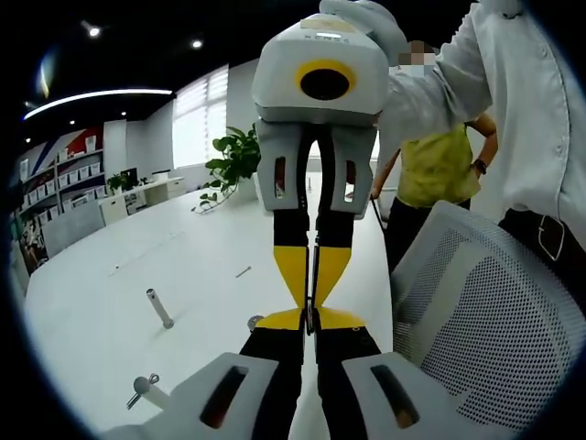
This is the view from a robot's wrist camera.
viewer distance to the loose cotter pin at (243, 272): 334 mm.
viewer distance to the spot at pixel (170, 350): 155 mm.
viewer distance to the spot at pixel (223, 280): 306 mm.
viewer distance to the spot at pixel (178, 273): 314 mm.
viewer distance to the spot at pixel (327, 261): 118 mm.
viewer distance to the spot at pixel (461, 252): 186 mm.
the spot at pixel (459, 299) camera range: 159 mm.
